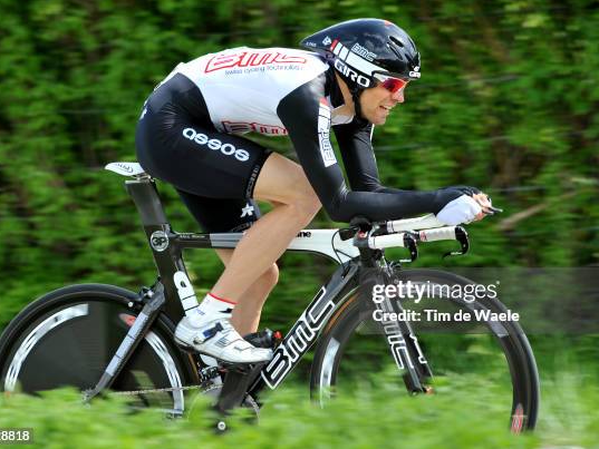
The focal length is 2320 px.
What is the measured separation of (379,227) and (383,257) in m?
0.21

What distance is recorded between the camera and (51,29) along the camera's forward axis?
13.2 m

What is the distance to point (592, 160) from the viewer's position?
13.0 metres

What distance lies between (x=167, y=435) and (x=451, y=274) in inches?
75.6

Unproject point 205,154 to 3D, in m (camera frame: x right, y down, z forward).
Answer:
(-0.39, -0.29, 9.64)

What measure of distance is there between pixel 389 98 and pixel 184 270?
126 centimetres

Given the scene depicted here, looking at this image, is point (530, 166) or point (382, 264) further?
point (530, 166)

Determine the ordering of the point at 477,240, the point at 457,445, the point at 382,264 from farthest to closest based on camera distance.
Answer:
1. the point at 477,240
2. the point at 382,264
3. the point at 457,445

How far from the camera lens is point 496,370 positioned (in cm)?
1027

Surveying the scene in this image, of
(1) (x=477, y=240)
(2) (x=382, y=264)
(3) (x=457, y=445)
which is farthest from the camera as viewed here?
(1) (x=477, y=240)

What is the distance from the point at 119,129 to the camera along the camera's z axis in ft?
43.5

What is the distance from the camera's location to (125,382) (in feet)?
34.1

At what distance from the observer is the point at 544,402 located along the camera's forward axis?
1094 centimetres

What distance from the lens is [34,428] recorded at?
26.7ft

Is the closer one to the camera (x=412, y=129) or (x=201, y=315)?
(x=201, y=315)

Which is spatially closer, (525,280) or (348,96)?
(348,96)

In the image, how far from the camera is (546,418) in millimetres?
10477

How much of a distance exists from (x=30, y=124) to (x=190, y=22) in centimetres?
111

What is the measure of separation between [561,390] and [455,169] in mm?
2090

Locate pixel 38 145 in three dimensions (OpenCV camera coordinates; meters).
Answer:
(-1.50, -0.46, 13.34)

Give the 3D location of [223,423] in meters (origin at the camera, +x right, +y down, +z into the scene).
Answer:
(-0.31, 0.81, 9.46)

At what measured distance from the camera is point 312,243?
32.6 feet

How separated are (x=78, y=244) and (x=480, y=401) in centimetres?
448
